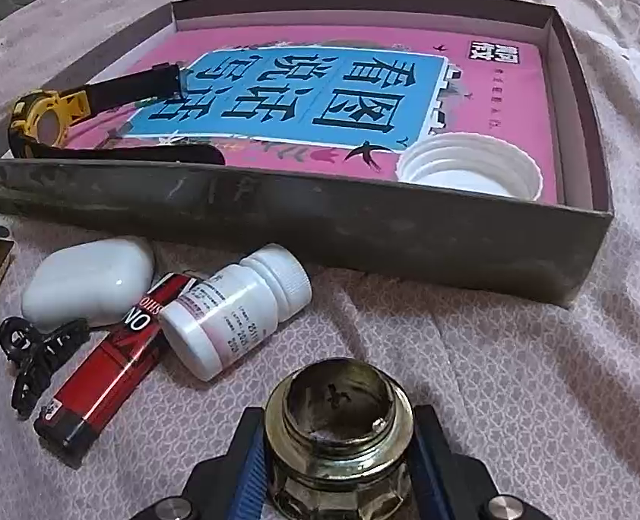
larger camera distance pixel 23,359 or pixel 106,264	pixel 106,264
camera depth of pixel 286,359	14.4 cm
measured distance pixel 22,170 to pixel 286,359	15.5 cm
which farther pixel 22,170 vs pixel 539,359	pixel 22,170
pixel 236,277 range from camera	14.5 cm
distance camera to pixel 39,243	19.8 cm
